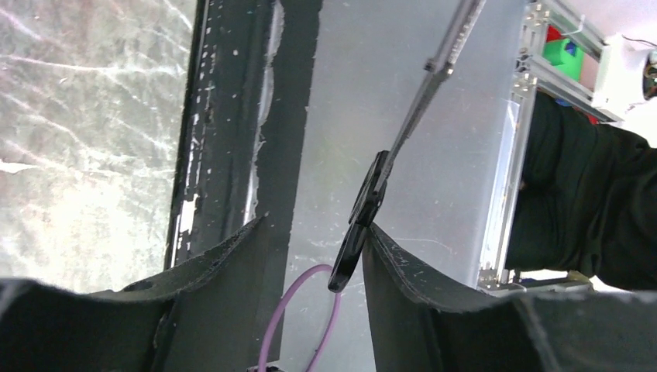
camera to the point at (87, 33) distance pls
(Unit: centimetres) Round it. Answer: Roughly 26 centimetres
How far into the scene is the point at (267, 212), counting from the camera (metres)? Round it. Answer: Roughly 0.36 metres
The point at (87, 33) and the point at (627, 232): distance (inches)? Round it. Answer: Roughly 42 inches
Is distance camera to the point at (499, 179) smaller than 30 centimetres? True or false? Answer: False
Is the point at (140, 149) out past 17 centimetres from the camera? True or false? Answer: True
